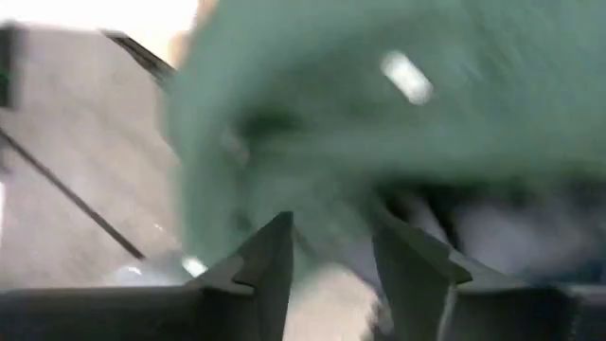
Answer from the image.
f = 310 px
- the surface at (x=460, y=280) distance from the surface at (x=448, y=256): 1.2 cm
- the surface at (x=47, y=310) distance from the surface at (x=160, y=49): 49.6 cm
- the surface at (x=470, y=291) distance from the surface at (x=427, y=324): 1.7 cm
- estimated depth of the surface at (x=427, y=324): 6.8 cm
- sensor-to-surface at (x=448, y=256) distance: 7.1 cm
